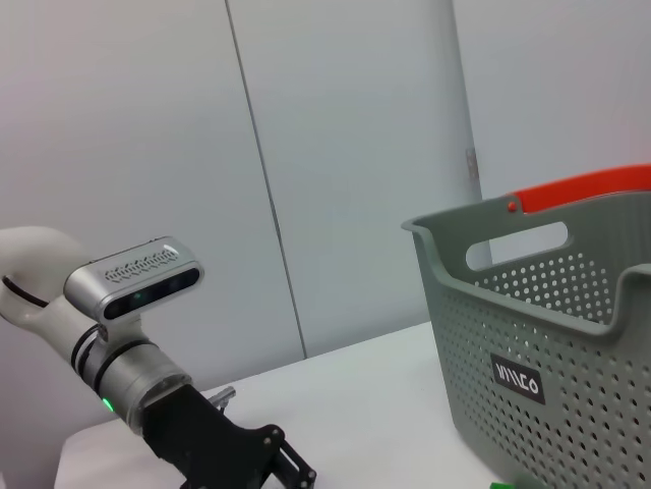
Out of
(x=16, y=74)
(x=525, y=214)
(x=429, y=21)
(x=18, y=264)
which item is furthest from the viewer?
(x=429, y=21)

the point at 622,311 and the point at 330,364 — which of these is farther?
the point at 330,364

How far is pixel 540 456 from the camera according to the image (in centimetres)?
41.1

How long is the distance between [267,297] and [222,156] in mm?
200

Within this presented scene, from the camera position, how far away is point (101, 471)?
64.5cm

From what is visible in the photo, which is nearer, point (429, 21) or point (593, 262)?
point (593, 262)

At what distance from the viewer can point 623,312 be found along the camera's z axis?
0.983ft

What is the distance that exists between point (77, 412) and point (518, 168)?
25.07 inches

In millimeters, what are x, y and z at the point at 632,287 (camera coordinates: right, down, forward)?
(138, 18, 287)

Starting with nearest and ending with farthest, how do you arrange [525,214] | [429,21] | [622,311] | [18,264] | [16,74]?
[622,311] → [18,264] → [525,214] → [16,74] → [429,21]

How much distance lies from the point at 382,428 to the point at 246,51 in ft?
1.614

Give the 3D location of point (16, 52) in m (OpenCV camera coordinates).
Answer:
(-0.364, -0.225, 0.719)

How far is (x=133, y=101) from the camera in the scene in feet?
2.500

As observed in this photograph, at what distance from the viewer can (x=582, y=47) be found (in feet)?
2.120

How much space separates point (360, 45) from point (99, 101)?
34.2 cm

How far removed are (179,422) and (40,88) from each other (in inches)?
18.38

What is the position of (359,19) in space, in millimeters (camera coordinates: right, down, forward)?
(37, -302, 823)

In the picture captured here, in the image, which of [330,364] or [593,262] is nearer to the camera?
[593,262]

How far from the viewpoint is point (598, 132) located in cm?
65.3

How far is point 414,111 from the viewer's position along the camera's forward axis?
863 mm

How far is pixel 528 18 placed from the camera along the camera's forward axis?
71.0cm

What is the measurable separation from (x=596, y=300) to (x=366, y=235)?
1.126ft

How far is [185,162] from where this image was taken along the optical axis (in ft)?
2.589
